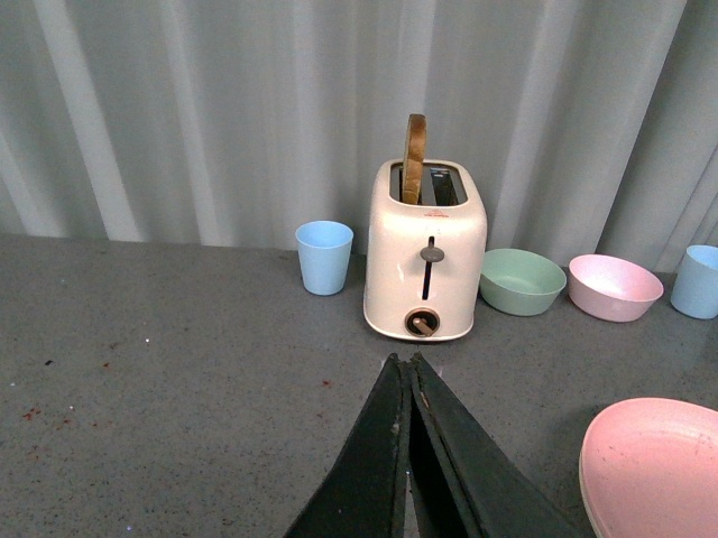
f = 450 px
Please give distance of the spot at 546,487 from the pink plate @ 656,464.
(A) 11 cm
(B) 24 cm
(A) 11 cm
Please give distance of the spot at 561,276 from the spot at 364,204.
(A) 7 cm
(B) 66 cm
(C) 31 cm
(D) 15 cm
(C) 31 cm
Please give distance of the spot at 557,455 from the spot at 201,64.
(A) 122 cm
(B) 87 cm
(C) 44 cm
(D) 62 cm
(D) 62 cm
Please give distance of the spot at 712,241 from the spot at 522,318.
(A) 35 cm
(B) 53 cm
(A) 35 cm
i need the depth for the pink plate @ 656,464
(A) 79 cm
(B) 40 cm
(B) 40 cm
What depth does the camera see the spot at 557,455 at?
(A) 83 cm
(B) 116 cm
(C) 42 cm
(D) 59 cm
(C) 42 cm
